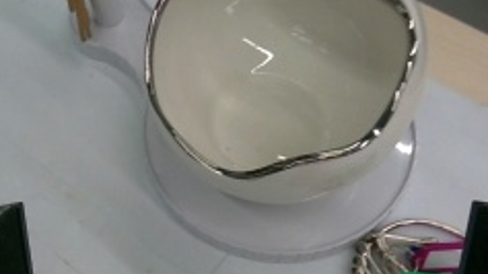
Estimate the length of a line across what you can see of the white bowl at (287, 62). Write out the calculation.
Real size ≈ 12.5 cm
Edges: (147, 79), (421, 79)
Apparent size = 421 - 147 = 274 px
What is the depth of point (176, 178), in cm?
26.5
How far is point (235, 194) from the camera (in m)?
0.217
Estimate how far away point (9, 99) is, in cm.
30.8
